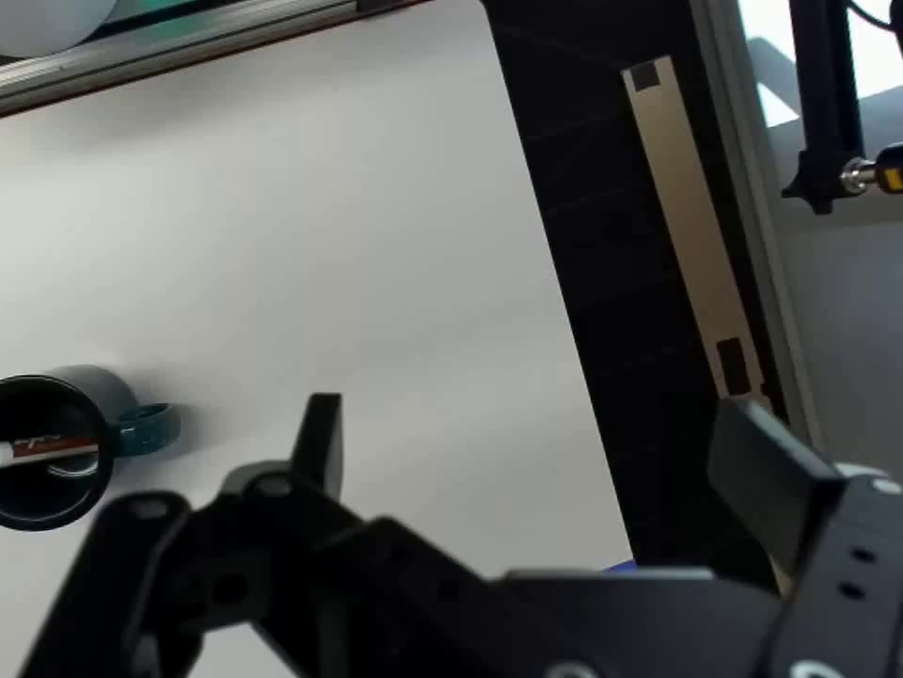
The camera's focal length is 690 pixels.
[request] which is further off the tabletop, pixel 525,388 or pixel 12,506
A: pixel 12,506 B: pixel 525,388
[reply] A: pixel 12,506
